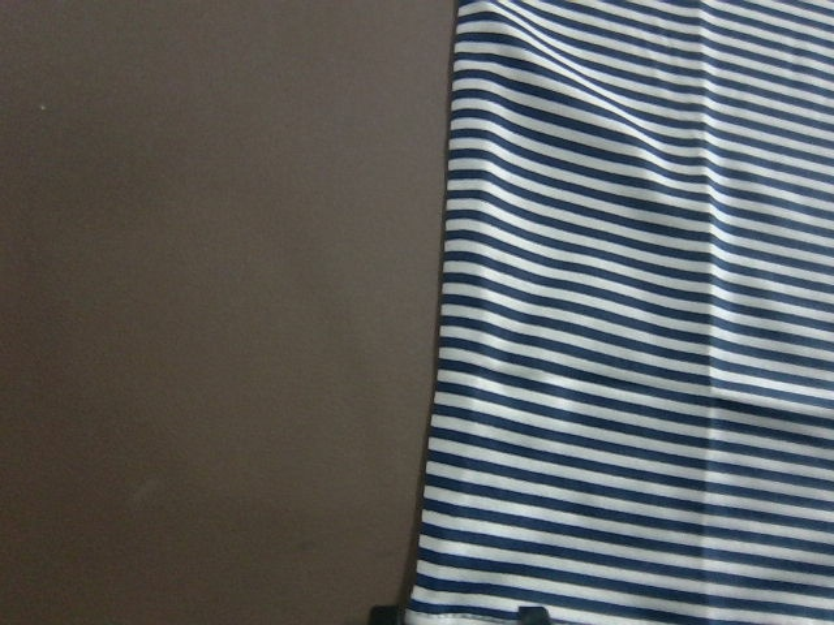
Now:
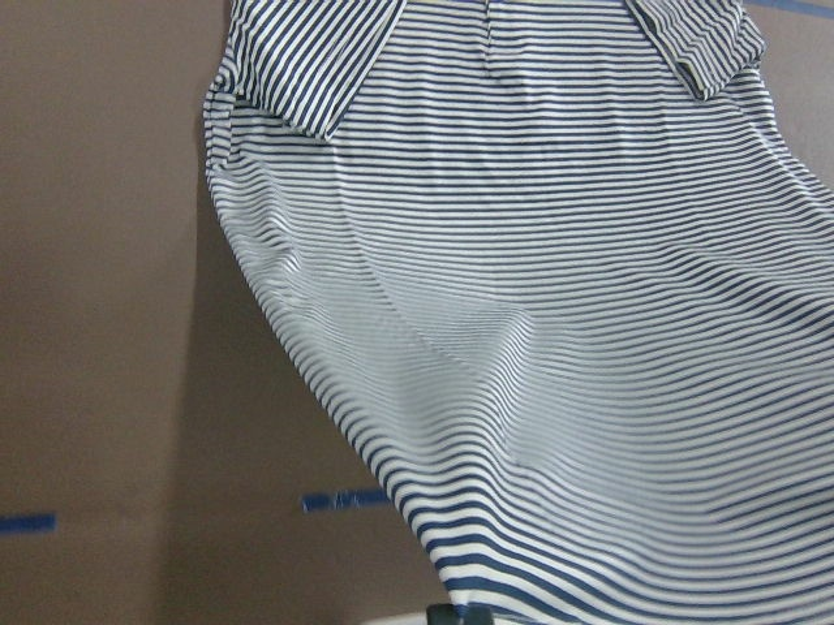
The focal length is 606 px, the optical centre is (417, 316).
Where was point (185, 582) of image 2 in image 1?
out of view
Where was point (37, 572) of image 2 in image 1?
out of view
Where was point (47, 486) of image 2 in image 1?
out of view
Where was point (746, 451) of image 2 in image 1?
out of view
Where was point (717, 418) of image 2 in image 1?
out of view
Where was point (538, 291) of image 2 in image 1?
out of view
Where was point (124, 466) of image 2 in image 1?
out of view
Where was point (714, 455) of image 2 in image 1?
out of view
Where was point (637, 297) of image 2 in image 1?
out of view
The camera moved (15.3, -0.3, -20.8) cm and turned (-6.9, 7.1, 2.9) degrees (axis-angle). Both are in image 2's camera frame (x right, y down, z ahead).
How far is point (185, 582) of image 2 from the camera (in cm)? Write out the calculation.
In image 1: out of view, so can't triangulate
Estimated depth ≈ 37.7 cm
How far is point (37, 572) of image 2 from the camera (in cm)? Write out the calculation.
In image 1: out of view, so can't triangulate
Estimated depth ≈ 35.6 cm
